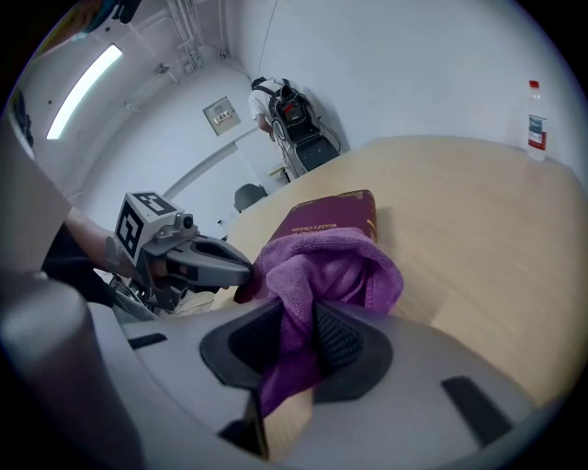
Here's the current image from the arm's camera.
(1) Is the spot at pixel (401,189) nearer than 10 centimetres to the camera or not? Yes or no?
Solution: No
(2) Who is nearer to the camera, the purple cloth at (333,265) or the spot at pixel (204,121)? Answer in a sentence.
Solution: That would be the purple cloth at (333,265).
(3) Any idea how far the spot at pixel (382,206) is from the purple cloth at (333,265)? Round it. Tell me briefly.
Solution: Close to 20 centimetres.
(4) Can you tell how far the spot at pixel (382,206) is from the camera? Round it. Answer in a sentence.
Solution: The camera is 23 centimetres from the spot at pixel (382,206).
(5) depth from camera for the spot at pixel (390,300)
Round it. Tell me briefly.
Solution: Somewhere near 10 centimetres.
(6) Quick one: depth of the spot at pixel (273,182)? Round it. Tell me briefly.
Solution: Approximately 240 centimetres.
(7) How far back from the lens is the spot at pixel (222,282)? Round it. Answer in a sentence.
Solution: I'd say 14 centimetres.
